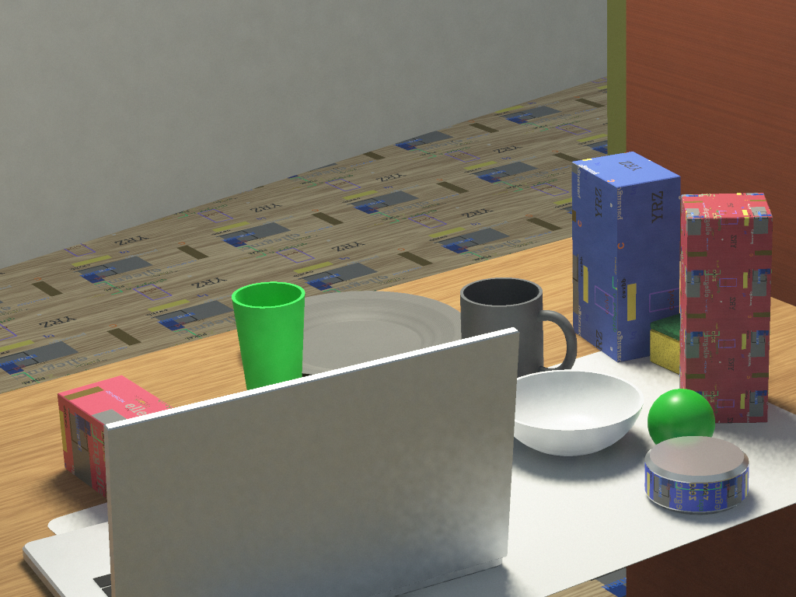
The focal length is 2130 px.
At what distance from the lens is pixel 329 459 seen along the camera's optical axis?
1530 millimetres

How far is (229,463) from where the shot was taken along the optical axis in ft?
4.88

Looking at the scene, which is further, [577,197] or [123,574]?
[577,197]

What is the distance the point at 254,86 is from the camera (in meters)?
5.28

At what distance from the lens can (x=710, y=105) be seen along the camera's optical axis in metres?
2.26

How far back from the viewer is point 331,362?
6.725 ft

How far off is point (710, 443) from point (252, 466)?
454mm

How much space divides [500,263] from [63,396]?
0.64 m

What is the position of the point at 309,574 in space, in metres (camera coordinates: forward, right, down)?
(1.568, -0.065, 0.203)

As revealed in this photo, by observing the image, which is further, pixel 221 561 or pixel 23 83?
pixel 23 83

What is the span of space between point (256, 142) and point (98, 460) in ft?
11.73

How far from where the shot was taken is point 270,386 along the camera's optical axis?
148.4 cm

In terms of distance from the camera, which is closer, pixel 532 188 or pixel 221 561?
pixel 221 561

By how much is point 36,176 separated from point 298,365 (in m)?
3.06

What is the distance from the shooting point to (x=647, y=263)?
6.590 feet

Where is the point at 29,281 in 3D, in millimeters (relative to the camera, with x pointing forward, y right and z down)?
(4778, -825, -37)

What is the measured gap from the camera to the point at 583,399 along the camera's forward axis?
6.256ft
